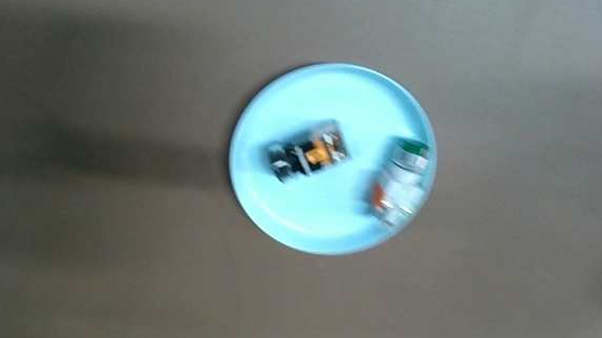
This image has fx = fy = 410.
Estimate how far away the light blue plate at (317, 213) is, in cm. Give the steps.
Real span ≈ 18.5 cm
Edge pixels: (272, 237), (390, 79)
Span in the image = √((390 - 272)² + (237 - 79)²) = 197 px
Depth = focal length · real span / span in the image = 410 · 18.5 / 197 = 38.5 cm
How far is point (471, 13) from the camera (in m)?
0.325
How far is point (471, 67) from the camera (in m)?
0.345
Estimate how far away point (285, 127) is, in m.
0.374
